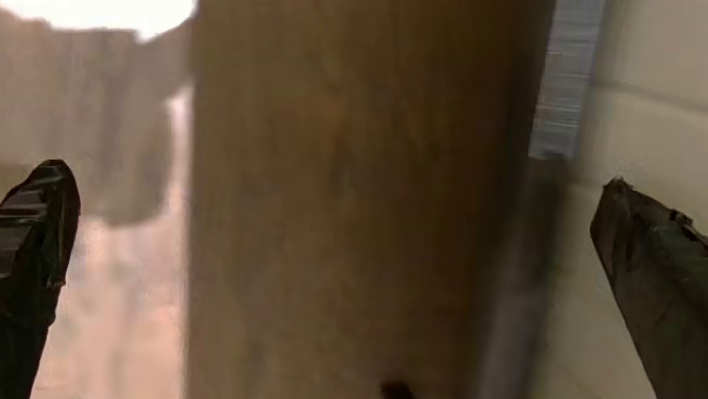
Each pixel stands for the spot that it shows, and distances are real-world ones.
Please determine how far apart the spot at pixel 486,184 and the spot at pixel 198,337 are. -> They're about 21.5 centimeters apart.
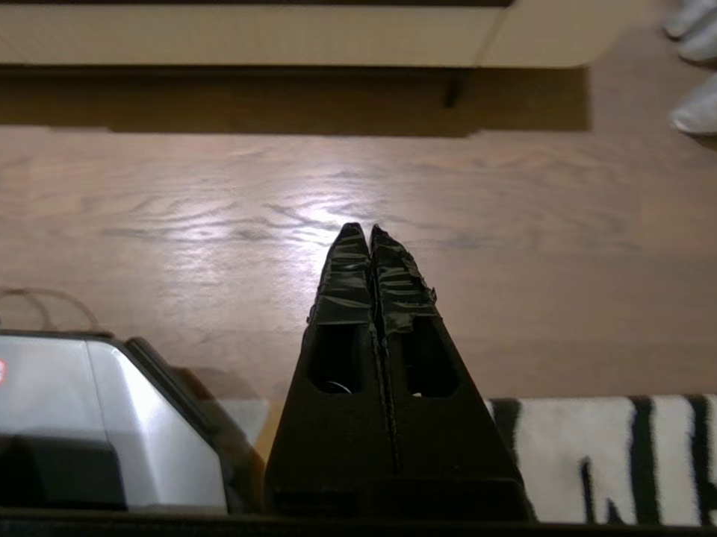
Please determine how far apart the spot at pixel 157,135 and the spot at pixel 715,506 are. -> They're about 93.6 centimeters apart.
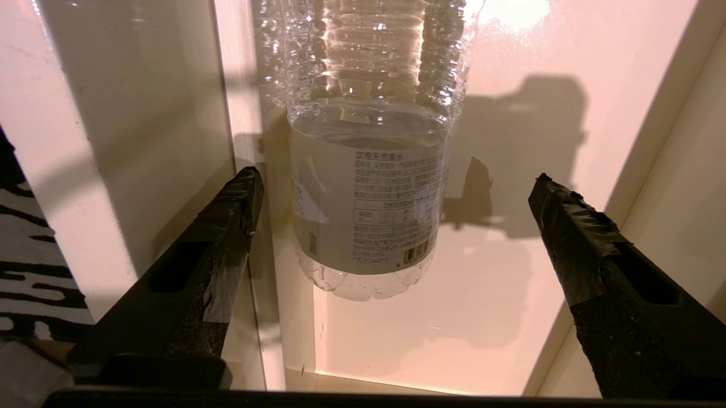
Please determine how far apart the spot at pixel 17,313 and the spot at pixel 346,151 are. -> They're about 96.2 centimeters apart.
